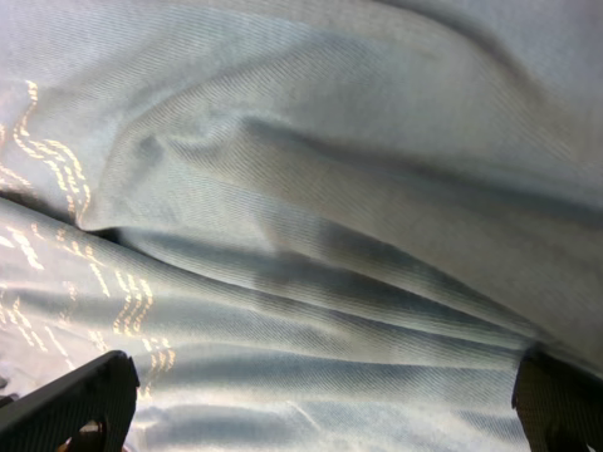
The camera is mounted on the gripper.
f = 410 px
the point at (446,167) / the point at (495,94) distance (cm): 1.8
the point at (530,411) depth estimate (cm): 8.7
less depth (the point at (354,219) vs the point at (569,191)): point at (569,191)
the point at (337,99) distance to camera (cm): 9.2
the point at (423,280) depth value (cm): 9.8
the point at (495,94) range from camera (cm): 7.5
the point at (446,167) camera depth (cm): 8.7
